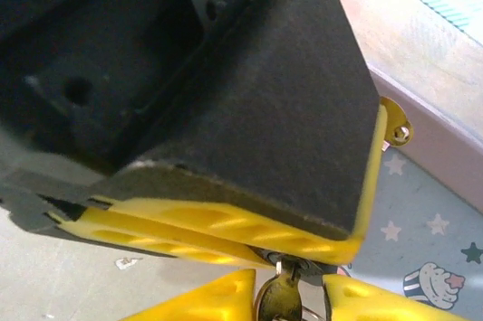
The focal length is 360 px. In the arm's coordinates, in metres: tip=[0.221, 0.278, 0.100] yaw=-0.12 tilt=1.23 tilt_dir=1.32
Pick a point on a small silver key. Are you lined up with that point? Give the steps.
Small silver key: at (276, 313)
Going straight down, the gripper lands at: (291, 290)
Offset right in the image ≈ -0.005 m
Offset up in the image ≈ -0.008 m
Image right, in the arm's axes = (cos(yaw), sin(yaw)) = (cos(-0.12), sin(-0.12)) = (0.993, -0.120)
Image up, in the arm's axes = (-sin(yaw), cos(yaw)) = (0.120, 0.993)
Move = offset right × image right + offset up × image up = -0.005 × (0.993, -0.120) + (-0.008) × (0.120, 0.993) = (-0.006, -0.007) m
Target = tip + move = (0.221, 0.278) + (-0.006, -0.007) = (0.215, 0.271) m
Length of the move = √((-0.006)² + (-0.007)²) = 0.009 m
Lined up (within 0.02 m)? 0.009 < 0.02, so yes
